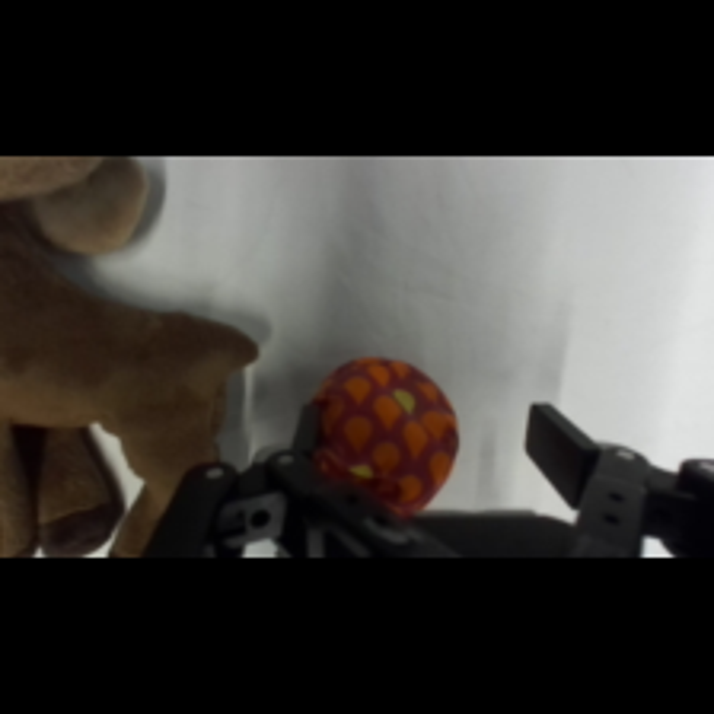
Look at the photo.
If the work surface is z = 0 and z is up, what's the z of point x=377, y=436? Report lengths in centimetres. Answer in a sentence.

Its height is 5.0 cm.

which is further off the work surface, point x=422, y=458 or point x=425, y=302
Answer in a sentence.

Point x=422, y=458 is higher.

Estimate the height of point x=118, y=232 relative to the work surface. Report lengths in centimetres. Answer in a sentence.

It's 1.5 cm up.

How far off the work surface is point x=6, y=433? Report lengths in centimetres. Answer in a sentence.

It's 3.8 cm up.

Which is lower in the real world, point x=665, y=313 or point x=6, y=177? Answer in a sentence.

Point x=665, y=313 is lower.

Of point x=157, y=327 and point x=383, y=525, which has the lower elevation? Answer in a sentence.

It's point x=157, y=327.

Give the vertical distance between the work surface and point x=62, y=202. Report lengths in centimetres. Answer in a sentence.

Its height is 2.1 cm.

